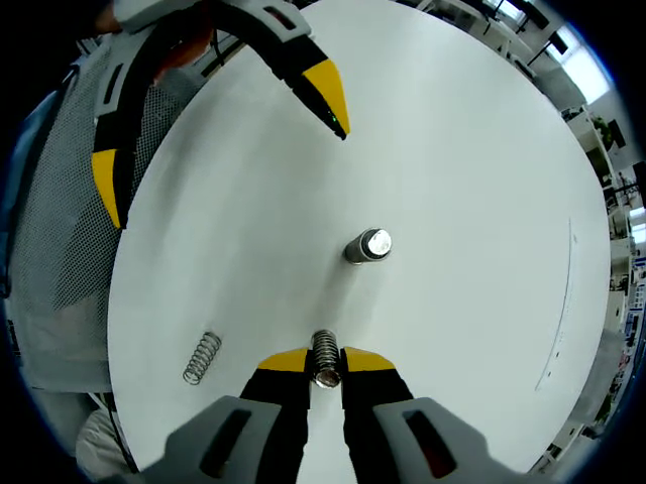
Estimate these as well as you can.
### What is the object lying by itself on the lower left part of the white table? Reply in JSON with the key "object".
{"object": "coil spring"}

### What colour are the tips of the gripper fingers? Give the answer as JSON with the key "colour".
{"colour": "yellow"}

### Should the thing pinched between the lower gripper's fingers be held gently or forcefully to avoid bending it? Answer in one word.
Gently

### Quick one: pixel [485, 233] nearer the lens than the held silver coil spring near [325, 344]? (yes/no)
No.

